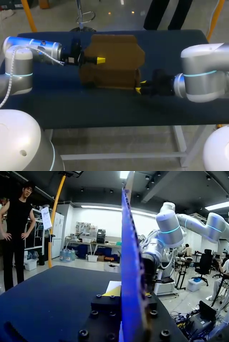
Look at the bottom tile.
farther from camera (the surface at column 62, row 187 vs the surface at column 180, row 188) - the surface at column 62, row 187
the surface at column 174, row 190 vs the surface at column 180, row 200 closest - the surface at column 174, row 190
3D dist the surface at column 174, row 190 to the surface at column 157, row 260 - 4.12 m
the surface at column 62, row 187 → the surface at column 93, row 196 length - 1.67 m
